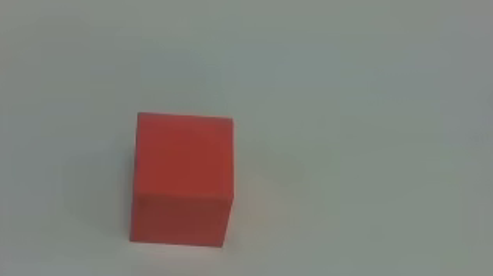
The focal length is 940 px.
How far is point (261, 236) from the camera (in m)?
0.41
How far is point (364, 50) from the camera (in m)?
0.48
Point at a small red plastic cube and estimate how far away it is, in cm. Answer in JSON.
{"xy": [183, 170], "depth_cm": 37.4}
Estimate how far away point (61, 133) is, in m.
0.43
